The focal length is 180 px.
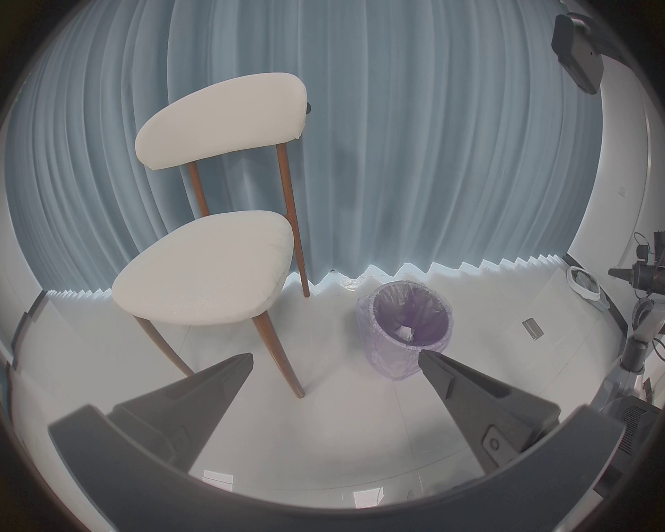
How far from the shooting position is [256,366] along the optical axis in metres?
0.61

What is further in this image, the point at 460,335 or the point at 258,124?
the point at 460,335

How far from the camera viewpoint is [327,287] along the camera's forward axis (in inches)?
35.69

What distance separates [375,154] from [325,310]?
2.203 ft

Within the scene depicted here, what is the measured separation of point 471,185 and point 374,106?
533 millimetres

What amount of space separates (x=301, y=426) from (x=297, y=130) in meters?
0.80

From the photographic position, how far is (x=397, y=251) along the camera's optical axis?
0.81m

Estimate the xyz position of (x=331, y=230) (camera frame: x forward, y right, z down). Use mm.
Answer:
(739, -5, -150)

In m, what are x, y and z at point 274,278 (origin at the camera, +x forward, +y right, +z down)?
(0.313, -0.105, 0.021)

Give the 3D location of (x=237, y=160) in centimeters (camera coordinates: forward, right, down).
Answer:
(48.3, -30.7, -34.3)

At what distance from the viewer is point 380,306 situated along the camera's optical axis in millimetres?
532

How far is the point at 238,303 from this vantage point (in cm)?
26.8

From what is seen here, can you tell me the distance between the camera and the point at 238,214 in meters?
0.47

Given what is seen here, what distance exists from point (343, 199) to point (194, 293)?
22.34 inches

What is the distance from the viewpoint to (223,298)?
27.1 cm

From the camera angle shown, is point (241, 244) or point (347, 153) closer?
point (241, 244)

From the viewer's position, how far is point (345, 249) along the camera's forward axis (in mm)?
781

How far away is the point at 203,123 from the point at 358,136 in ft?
1.49

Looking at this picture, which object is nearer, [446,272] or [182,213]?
[182,213]

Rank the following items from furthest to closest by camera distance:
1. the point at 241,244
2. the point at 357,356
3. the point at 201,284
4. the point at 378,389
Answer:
the point at 357,356
the point at 378,389
the point at 241,244
the point at 201,284

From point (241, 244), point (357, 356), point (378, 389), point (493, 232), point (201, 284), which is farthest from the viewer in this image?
point (493, 232)

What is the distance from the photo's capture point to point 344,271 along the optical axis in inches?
33.69

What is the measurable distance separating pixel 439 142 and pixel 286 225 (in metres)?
0.66
